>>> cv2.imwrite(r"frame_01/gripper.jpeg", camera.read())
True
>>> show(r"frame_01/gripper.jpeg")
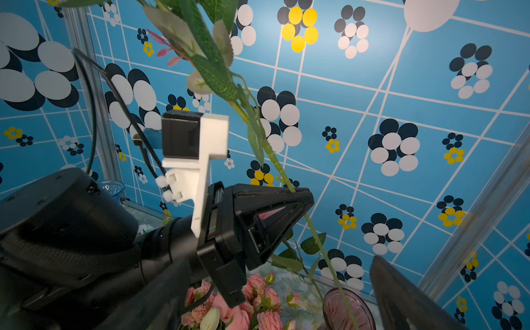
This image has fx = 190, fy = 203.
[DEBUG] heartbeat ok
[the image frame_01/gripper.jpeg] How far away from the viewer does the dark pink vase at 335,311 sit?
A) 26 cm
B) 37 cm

B

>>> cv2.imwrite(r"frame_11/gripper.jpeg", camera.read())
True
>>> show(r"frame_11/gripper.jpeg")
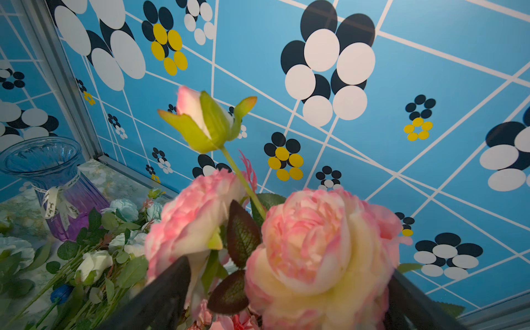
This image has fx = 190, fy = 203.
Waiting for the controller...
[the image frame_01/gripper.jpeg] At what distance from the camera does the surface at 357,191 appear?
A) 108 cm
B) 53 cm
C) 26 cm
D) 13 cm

B

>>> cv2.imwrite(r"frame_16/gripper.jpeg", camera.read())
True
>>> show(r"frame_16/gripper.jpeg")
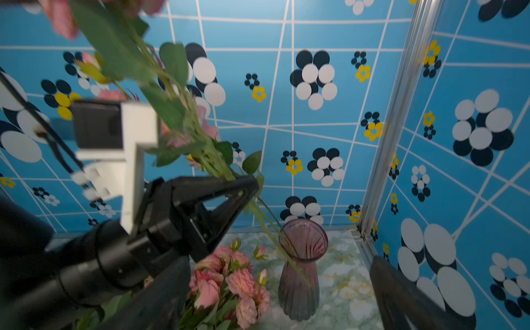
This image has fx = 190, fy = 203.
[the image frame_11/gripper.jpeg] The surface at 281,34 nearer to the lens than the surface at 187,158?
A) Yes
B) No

A

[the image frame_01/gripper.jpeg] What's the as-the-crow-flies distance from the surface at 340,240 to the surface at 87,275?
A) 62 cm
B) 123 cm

A

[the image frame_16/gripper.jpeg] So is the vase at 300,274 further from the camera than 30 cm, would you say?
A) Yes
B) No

A

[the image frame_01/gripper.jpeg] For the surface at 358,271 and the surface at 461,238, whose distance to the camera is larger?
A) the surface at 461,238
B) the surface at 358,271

B

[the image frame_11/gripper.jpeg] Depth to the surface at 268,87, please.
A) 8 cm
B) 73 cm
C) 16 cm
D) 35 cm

D

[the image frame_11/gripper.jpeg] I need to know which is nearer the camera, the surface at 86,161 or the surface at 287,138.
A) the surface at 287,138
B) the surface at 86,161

A

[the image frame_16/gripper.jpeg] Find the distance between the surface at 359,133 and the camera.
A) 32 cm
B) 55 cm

B

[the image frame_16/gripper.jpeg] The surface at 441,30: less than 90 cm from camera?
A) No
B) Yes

B

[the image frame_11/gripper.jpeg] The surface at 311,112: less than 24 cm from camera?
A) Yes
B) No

B

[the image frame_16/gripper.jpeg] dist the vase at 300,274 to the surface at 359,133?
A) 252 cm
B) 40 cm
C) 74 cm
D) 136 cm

B

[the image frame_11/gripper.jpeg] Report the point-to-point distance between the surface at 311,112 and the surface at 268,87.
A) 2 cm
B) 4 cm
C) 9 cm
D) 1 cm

C

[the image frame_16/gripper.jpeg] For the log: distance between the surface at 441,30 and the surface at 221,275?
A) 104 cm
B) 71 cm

B

